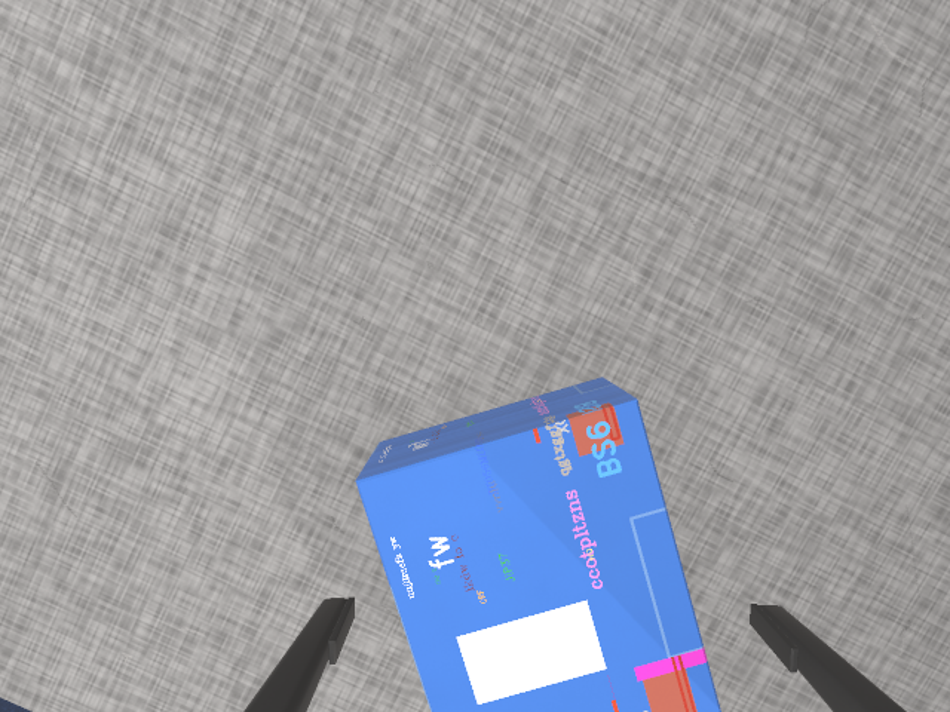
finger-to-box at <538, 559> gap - 35 millimeters.
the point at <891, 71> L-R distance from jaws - Right by 137 millimeters.
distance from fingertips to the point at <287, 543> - 130 millimeters.
